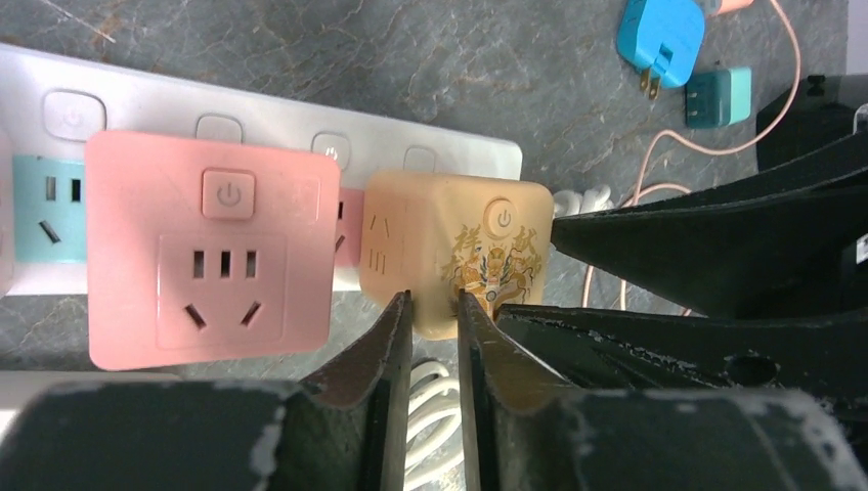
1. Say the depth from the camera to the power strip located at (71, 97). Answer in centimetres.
roughly 14 centimetres
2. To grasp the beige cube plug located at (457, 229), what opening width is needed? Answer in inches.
roughly 3 inches
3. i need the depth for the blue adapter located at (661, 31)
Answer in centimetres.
roughly 29 centimetres
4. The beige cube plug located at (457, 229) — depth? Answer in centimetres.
roughly 15 centimetres
